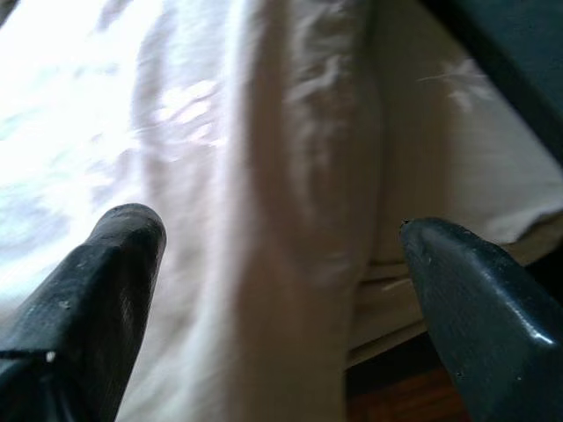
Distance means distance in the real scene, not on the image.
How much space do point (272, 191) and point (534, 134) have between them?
281 mm

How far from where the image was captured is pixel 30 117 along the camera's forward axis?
0.830 ft

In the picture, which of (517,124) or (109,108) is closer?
(109,108)

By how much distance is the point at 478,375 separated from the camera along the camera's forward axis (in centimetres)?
7.0

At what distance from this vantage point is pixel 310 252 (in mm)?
170

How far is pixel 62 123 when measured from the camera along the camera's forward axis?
9.40 inches

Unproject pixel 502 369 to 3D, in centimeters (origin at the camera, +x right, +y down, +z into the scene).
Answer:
(4.0, 2.9, 6.3)

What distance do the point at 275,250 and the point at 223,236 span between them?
0.94 inches

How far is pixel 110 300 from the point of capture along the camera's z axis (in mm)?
64

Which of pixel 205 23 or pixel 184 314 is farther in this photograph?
pixel 205 23

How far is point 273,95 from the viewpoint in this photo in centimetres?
19.9

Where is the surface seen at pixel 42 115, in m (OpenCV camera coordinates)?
(-0.167, -0.066, 0.250)

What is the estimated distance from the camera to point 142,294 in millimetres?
83

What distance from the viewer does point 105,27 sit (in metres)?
0.28

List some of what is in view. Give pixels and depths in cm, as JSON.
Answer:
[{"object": "pillow", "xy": [290, 176], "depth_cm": 18.2}]

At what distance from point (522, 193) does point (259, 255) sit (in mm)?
250

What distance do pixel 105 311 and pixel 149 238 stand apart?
3.0cm

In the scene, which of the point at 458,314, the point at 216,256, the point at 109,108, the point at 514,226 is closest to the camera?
the point at 458,314
